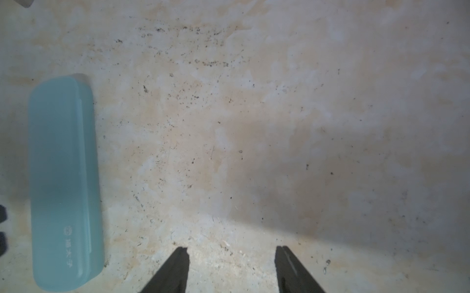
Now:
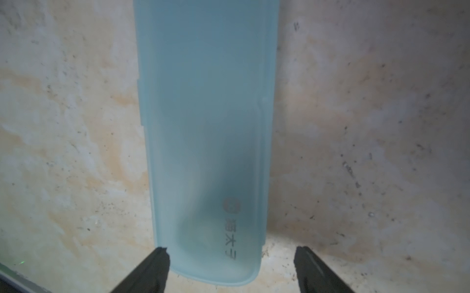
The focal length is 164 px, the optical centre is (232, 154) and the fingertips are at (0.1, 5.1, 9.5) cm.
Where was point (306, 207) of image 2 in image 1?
[122, 225]
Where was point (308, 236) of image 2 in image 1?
[126, 244]
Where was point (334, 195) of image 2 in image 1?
[133, 214]
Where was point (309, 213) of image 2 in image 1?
[124, 228]
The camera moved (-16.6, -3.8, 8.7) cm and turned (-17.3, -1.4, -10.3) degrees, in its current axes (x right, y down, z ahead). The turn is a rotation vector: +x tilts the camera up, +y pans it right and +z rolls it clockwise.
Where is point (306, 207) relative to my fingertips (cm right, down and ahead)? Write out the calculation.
Same point in image 1: (122, 225)
Lens distortion: small
With the camera's turn undone = (122, 225) rotated by (17.3, 1.4, 10.3) degrees = (128, 153)
Parallax in x = 128 - 306 = -178 px
Pixels from centre = 128 - 232 = -104 px
Depth = (focal length * move right - pixels from centre * move ahead) / parallax = (164 * (-16.6) - (-104) * 8.7) / (-178) = (-2722.4 - (-904.8)) / (-178) = -1817.6 / (-178) = 10.2 cm
Right of the camera ~ 4.6 cm
Down from the camera ~ 3.1 cm
From the fingertips = (right, down, depth) - fingertips = (4.6, 3.1, 10.2) - (0.1, 5.1, 9.5) = (4.5, -2.0, 0.7) cm
Between the fingers? no
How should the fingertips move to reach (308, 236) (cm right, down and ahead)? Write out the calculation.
Same point in image 1: (126, 244)
Lens distortion: small
With the camera's turn undone = (126, 244) rotated by (17.3, 1.4, 10.3) degrees = (132, 170)
Parallax in x = 132 - 308 = -176 px
Pixels from centre = 132 - 232 = -100 px
Depth = (focal length * move right - pixels from centre * move ahead) / parallax = (164 * (-16.6) - (-100) * 8.7) / (-176) = (-2722.4 - (-870)) / (-176) = -1852.4 / (-176) = 10.5 cm
Right of the camera ~ 4.9 cm
Down from the camera ~ 4.9 cm
From the fingertips = (right, down, depth) - fingertips = (4.9, 4.9, 10.5) - (0.1, 5.1, 9.5) = (4.8, -0.2, 1.0) cm
Between the fingers? maybe
